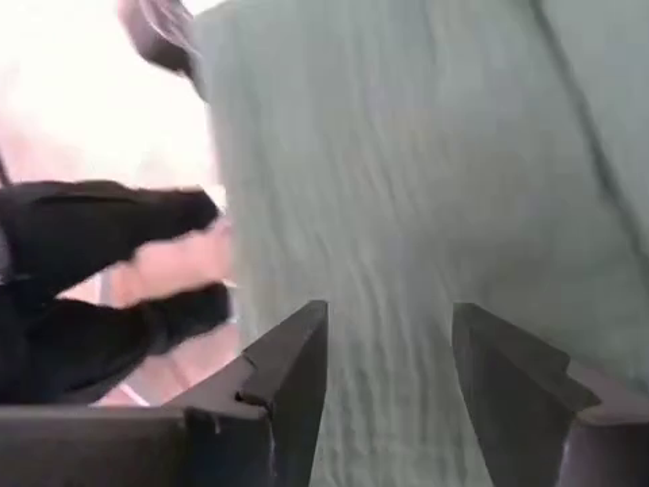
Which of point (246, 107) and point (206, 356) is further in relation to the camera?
point (206, 356)

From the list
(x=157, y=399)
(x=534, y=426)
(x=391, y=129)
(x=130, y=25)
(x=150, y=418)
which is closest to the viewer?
(x=150, y=418)

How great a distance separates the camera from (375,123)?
147 millimetres

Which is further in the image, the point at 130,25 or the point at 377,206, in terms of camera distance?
the point at 130,25

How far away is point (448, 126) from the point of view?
0.457 ft

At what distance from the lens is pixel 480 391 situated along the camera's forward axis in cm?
8.5

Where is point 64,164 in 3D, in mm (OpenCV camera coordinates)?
(-953, -290, 1651)

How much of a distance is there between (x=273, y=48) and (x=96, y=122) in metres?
1.64

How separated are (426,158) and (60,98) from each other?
1.89 m

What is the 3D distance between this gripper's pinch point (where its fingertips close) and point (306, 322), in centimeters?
2.8

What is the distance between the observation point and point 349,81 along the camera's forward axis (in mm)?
151

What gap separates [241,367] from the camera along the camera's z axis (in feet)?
0.23

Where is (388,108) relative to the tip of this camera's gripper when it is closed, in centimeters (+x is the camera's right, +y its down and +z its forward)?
(0.5, -6.4, 3.7)

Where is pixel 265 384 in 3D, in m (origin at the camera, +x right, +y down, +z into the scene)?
(-0.008, 0.021, 0.064)

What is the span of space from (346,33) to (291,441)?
134 millimetres

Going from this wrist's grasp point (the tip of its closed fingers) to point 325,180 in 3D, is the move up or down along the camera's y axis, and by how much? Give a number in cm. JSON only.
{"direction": "up", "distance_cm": 4.1}

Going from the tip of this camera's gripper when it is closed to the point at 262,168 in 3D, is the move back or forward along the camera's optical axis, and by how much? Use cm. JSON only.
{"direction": "forward", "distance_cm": 4.9}

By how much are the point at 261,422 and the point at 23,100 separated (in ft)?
7.05

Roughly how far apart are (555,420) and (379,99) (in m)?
0.12

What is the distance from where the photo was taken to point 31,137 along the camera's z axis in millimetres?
1743

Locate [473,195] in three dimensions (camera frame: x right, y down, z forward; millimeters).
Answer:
(47, -15, 136)

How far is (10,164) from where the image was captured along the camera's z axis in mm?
1804

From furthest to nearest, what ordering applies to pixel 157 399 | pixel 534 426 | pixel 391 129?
pixel 157 399 > pixel 391 129 > pixel 534 426

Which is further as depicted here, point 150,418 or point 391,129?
point 391,129

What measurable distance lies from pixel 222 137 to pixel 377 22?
0.223 feet

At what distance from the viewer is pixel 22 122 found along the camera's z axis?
5.807 ft

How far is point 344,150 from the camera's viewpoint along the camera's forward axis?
0.15 m
